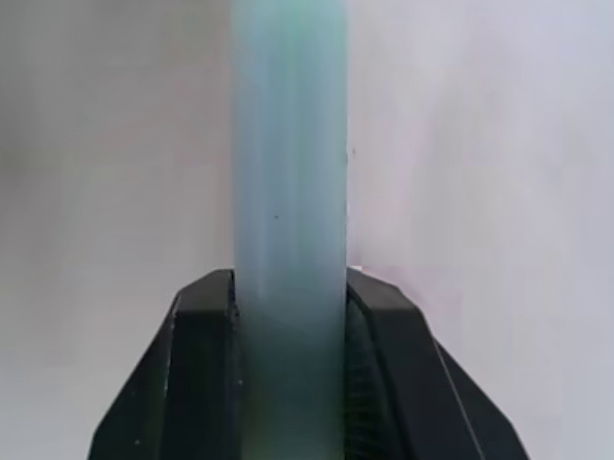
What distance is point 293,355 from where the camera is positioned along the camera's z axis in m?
0.080

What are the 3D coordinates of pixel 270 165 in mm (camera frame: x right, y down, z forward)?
(-5, -8, 78)

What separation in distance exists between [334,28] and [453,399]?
48 mm

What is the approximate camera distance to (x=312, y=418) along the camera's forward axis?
8.2 centimetres

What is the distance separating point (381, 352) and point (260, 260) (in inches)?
0.76

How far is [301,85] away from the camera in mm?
78

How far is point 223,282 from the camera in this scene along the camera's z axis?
0.283 feet

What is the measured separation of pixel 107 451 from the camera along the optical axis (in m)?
0.061

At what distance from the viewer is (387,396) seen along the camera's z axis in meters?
0.066

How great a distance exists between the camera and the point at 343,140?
0.270 ft

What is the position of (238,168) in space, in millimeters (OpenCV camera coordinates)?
(-9, -8, 81)

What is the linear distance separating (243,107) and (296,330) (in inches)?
1.18

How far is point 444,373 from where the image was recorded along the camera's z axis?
0.229 ft

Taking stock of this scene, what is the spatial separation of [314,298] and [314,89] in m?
0.027

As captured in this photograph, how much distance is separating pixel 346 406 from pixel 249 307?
19 mm

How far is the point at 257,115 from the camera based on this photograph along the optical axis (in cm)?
7.9

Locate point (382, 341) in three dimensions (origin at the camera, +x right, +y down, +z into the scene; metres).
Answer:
(0.009, 0.013, 0.073)
